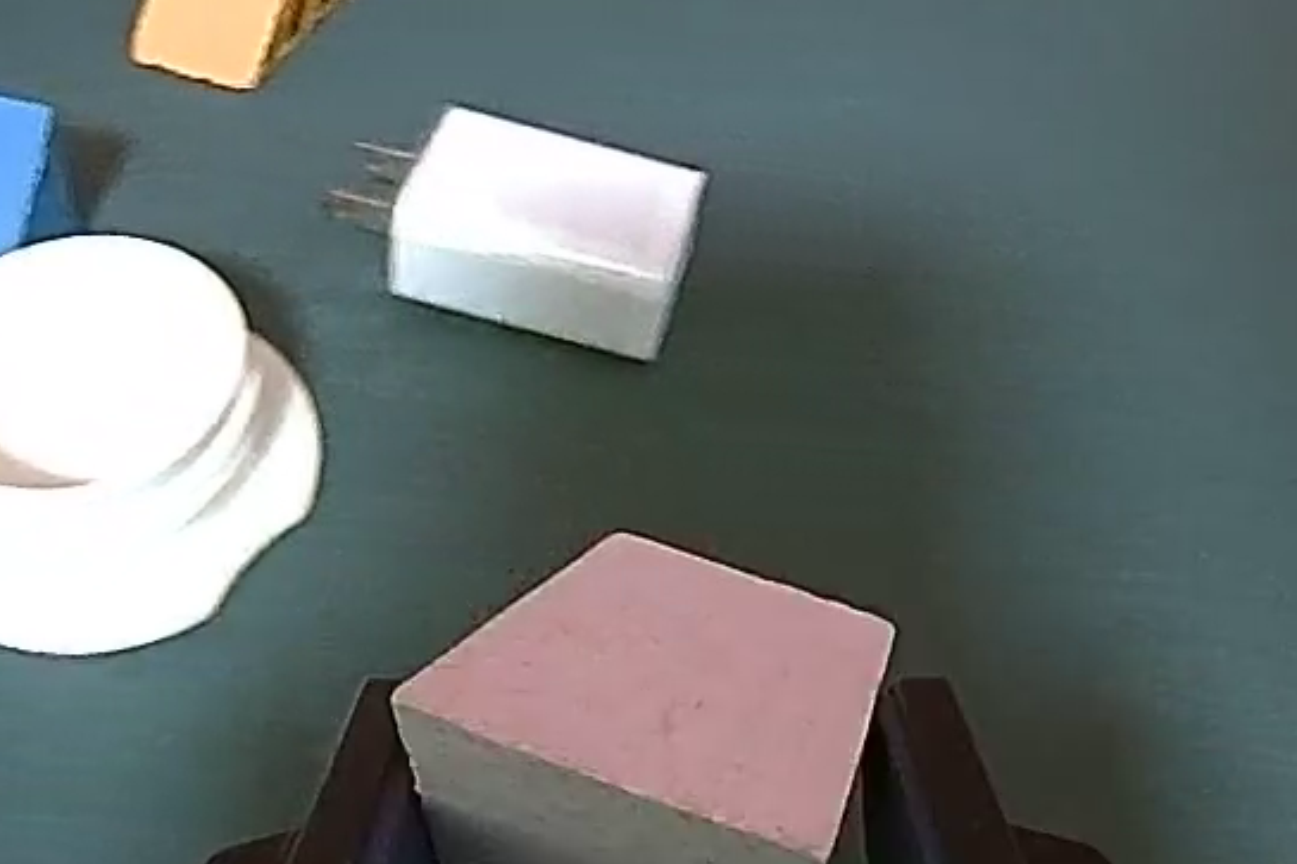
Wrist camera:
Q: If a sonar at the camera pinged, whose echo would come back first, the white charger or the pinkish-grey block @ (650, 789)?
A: The pinkish-grey block.
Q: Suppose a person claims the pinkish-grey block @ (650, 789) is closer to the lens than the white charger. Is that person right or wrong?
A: Right.
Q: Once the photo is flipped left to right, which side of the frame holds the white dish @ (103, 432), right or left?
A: Right.
